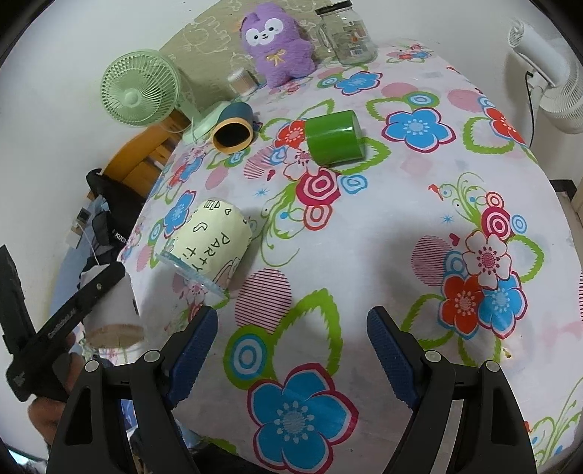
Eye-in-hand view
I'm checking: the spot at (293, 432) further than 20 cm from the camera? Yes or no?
no

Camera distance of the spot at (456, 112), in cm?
18.5 cm

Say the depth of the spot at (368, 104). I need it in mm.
259 mm

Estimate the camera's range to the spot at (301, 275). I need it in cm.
18.3 cm

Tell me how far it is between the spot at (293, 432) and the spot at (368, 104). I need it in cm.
36.0 cm

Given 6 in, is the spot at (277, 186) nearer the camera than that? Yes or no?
no

